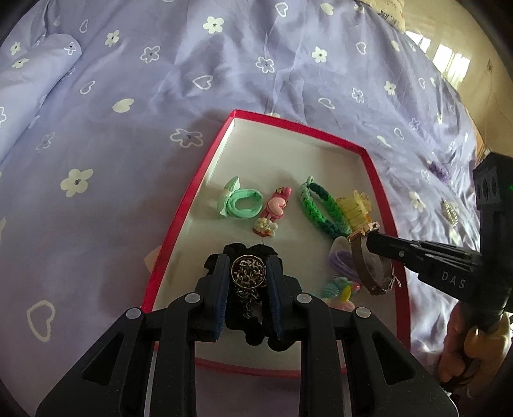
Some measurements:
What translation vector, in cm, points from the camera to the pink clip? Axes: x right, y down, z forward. 1.5, 1.3, 17.2
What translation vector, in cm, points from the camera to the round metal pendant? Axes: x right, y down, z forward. 0.1, 3.7, 12.3
